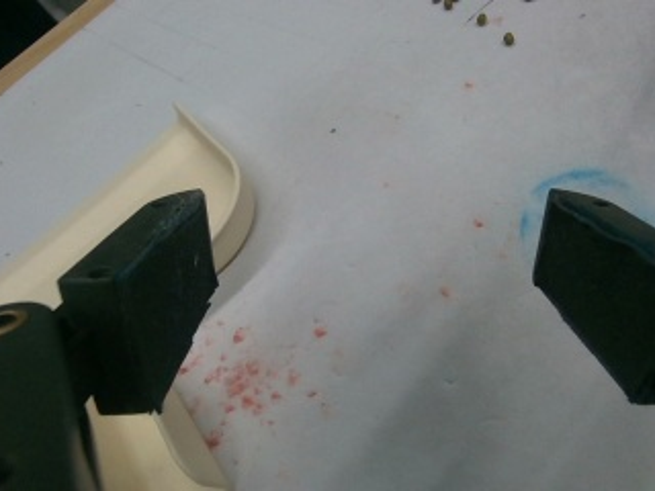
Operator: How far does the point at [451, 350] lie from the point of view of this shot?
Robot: ~5.5 in
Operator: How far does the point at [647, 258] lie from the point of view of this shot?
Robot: ~2.8 in
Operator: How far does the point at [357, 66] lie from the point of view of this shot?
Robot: ~8.8 in
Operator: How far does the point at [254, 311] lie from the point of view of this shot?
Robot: ~6.8 in
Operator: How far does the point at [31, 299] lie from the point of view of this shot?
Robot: ~8.6 in
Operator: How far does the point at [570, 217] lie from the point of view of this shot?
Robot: ~3.5 in
